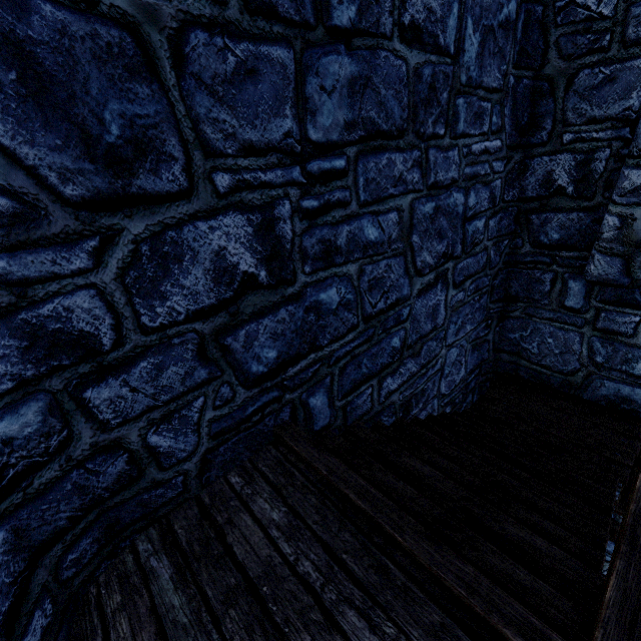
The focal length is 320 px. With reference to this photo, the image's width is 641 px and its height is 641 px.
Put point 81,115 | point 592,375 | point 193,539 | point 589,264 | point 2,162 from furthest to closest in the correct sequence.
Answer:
point 592,375 > point 589,264 > point 193,539 > point 81,115 > point 2,162

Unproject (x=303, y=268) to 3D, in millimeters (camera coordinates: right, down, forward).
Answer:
(-123, -383, 2383)

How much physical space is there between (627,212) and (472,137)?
198 centimetres

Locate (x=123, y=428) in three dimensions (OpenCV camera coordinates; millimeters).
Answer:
(-1111, 608, 1809)

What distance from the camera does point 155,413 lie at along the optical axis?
6.27ft

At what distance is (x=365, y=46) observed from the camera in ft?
7.35

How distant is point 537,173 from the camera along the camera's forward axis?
428 cm

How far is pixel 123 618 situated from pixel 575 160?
585 cm

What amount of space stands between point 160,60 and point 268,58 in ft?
2.04

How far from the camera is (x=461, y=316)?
448 cm

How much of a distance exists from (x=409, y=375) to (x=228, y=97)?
10.7 feet

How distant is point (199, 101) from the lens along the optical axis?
5.40ft

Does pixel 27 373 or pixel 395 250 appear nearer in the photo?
pixel 27 373

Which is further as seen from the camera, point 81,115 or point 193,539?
point 193,539

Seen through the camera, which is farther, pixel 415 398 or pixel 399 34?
pixel 415 398

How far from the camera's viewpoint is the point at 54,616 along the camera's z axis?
159 cm

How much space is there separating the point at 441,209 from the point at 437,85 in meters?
1.10

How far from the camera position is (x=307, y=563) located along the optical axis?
1.61 m

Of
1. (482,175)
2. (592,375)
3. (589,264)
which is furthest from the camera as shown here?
(592,375)

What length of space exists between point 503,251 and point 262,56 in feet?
14.0

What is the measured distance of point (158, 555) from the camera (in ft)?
5.62

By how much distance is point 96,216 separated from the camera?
4.87 feet

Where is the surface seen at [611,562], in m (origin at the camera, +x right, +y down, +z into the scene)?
(1.43, 1.19, 1.57)
